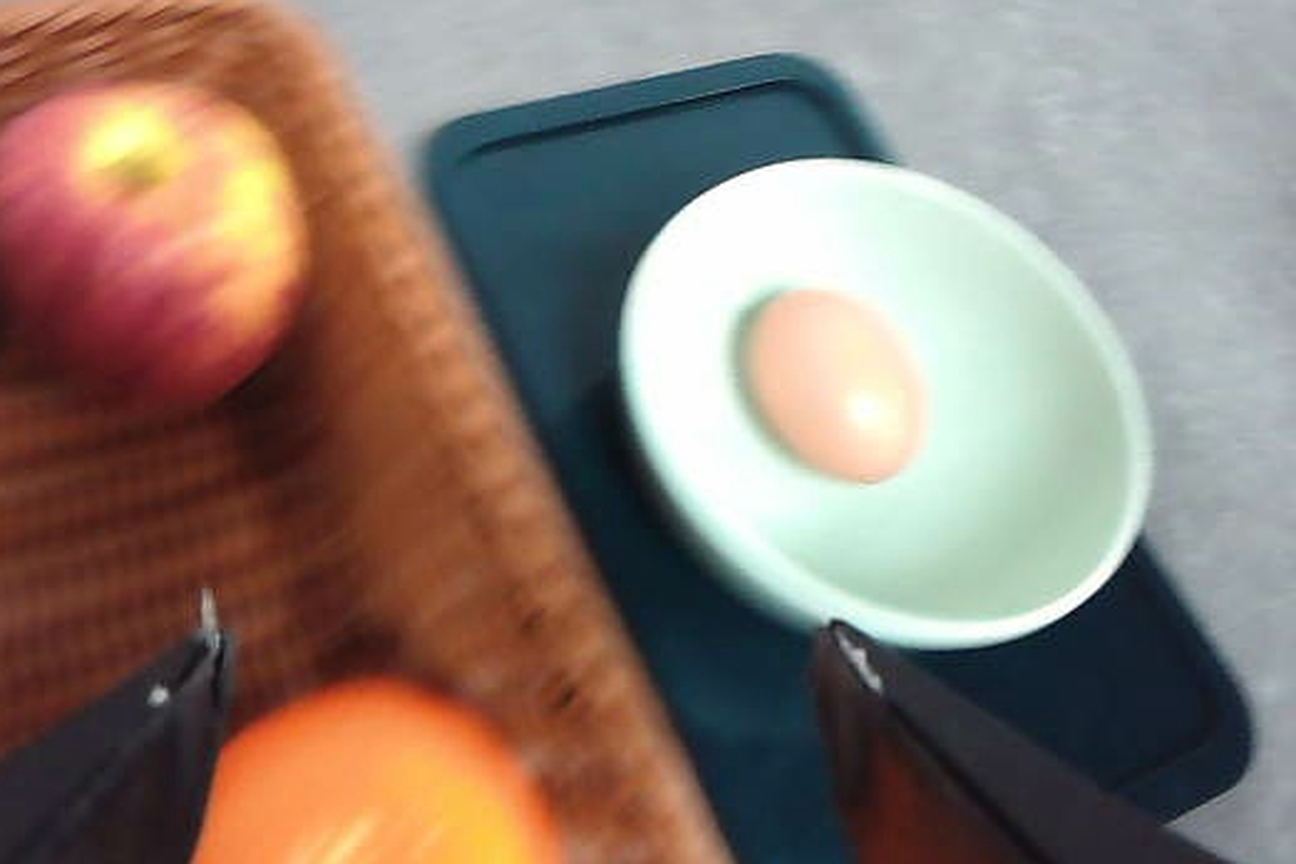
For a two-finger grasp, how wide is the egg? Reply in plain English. The estimated width of the egg is 61 mm.
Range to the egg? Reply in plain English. From the lens, the egg is about 323 mm away.
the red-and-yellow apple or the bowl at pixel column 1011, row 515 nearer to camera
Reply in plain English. Of the red-and-yellow apple and the bowl at pixel column 1011, row 515, the one in front from the camera's view is the red-and-yellow apple.
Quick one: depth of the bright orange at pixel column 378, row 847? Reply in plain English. From where the picture was taken, the bright orange at pixel column 378, row 847 is about 205 mm away.
